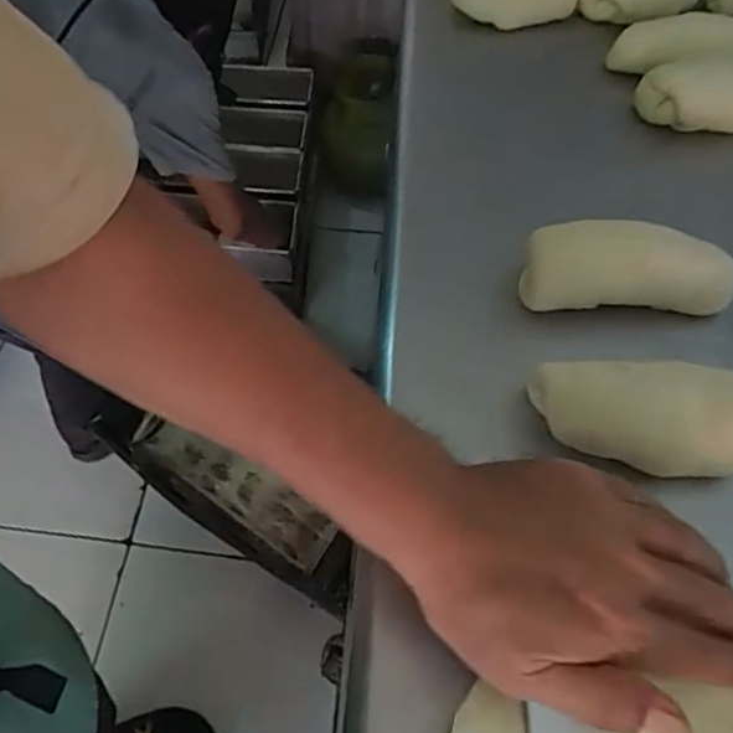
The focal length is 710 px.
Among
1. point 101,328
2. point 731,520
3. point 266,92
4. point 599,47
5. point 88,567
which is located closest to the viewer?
point 101,328

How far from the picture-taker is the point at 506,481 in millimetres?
329

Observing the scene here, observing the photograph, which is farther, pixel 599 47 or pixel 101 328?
pixel 599 47

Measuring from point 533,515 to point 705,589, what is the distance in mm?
82

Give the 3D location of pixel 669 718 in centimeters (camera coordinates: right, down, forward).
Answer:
(11.4, 13.3, 28.7)

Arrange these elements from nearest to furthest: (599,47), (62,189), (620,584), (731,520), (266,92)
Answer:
1. (62,189)
2. (620,584)
3. (731,520)
4. (599,47)
5. (266,92)

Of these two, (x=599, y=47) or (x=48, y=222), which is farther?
(x=599, y=47)

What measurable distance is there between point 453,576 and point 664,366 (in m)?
0.18

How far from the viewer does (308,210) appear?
6.015ft

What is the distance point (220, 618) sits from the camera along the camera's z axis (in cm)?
124.9

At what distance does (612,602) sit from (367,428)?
12.0 cm

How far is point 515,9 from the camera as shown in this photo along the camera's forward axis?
2.054 ft

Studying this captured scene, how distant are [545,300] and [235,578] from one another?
39.66 inches

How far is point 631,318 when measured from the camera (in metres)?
0.45

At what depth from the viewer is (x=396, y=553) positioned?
30.9cm

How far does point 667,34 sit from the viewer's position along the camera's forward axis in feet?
1.90

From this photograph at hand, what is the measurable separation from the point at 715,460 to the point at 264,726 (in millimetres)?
993

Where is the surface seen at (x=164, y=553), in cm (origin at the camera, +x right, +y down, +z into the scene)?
(-37.5, 34.3, 130.9)

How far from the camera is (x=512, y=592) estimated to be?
11.66 inches

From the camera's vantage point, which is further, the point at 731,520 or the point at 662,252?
the point at 662,252

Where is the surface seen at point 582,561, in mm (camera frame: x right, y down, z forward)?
(88, 80, 305)

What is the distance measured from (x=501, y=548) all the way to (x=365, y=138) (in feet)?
4.92

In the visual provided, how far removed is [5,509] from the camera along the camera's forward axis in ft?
4.36
